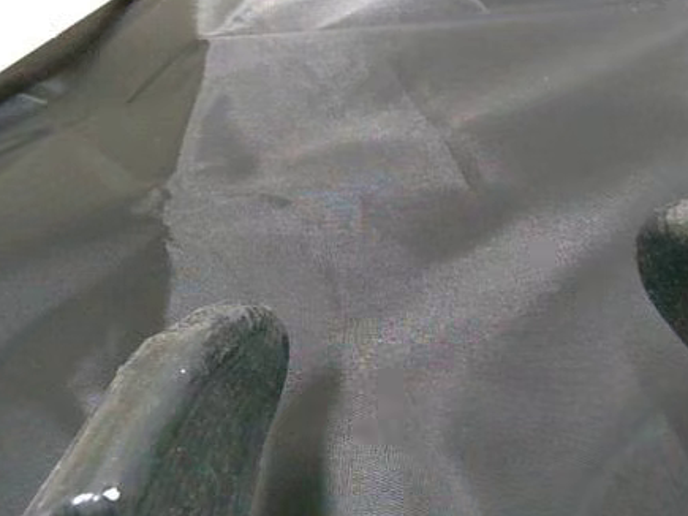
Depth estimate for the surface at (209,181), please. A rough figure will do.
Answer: About 21 cm.
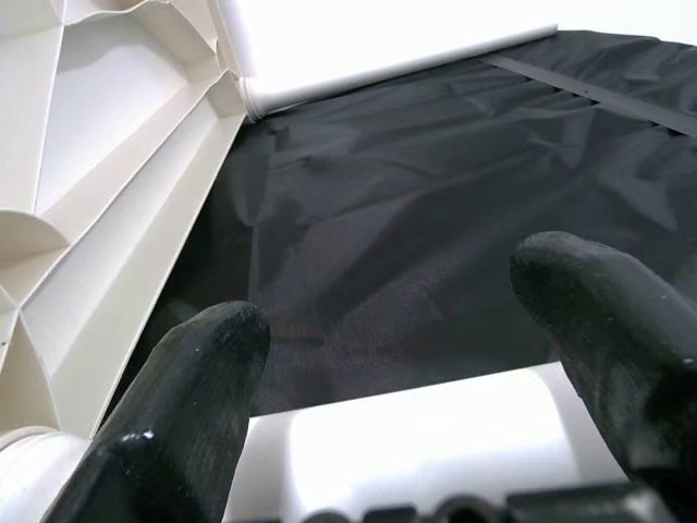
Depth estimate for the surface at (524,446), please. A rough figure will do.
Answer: About 9 cm.
